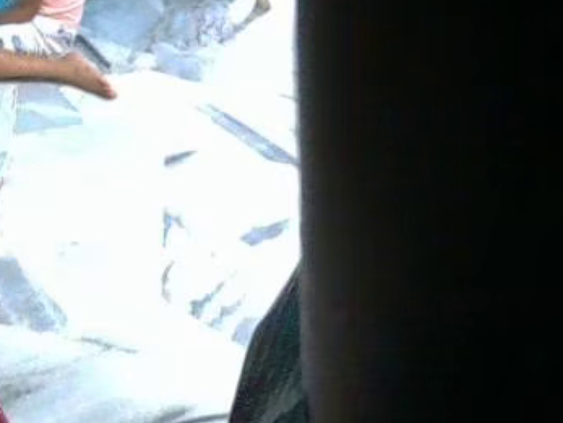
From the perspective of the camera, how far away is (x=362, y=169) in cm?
6.3

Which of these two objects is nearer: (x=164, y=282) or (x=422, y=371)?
(x=422, y=371)

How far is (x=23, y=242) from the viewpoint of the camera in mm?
1192

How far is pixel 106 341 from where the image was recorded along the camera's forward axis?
1.079 meters

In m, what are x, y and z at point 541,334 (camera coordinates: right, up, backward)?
(0.024, -0.012, -0.061)

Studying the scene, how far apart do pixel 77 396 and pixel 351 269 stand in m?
1.005

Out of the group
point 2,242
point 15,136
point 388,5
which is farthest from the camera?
point 15,136

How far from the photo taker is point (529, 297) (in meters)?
0.060

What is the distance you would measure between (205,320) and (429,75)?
1.130 meters

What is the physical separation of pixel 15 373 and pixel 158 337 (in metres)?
0.208

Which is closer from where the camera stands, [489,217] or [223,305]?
[489,217]

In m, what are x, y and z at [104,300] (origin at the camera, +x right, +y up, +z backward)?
(-0.286, -0.143, -1.141)

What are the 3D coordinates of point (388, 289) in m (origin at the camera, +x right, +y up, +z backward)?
(0.010, -0.008, -0.064)

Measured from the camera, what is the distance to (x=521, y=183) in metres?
0.058

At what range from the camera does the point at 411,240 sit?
0.207 feet

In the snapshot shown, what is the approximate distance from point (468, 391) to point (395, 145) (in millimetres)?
25

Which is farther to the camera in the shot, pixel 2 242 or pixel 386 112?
pixel 2 242

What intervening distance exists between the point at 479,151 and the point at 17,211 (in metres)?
1.285

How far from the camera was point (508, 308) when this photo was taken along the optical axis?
0.200 ft

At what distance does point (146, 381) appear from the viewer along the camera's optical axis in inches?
40.94

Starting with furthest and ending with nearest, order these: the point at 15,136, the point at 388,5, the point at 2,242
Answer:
the point at 15,136 → the point at 2,242 → the point at 388,5

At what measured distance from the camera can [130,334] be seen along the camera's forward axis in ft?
3.615
